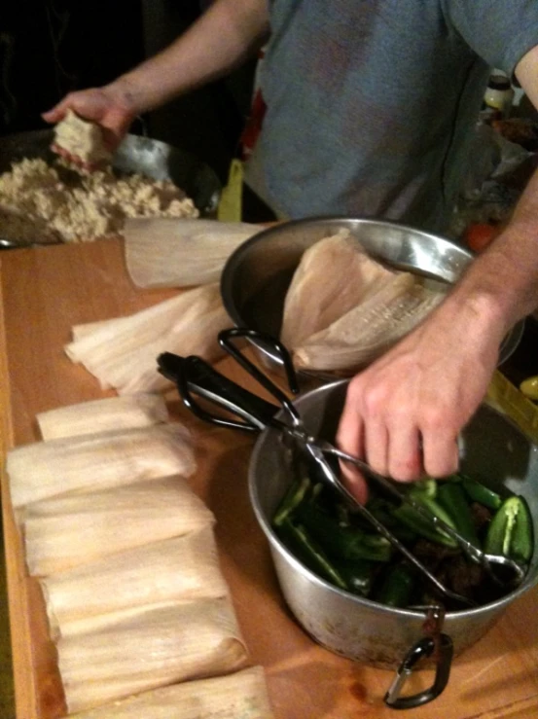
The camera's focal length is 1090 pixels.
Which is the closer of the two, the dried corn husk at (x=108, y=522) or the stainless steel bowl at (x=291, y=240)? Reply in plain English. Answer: In the depth comparison of the dried corn husk at (x=108, y=522) and the stainless steel bowl at (x=291, y=240), the closer one is the dried corn husk.
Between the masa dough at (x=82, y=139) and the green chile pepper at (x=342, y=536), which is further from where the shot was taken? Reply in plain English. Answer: For the green chile pepper at (x=342, y=536) versus the masa dough at (x=82, y=139), the deeper object is the masa dough.
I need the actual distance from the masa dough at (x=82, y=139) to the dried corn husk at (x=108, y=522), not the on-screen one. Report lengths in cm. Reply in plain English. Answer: As the crow flies, the masa dough at (x=82, y=139) to the dried corn husk at (x=108, y=522) is 48.6 cm.
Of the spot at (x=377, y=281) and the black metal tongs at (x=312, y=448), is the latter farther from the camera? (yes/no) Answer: no
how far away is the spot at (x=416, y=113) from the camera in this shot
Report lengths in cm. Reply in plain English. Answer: The distance from the camera to the spot at (x=416, y=113) is 101.5 cm.
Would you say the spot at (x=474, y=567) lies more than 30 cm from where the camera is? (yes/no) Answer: yes
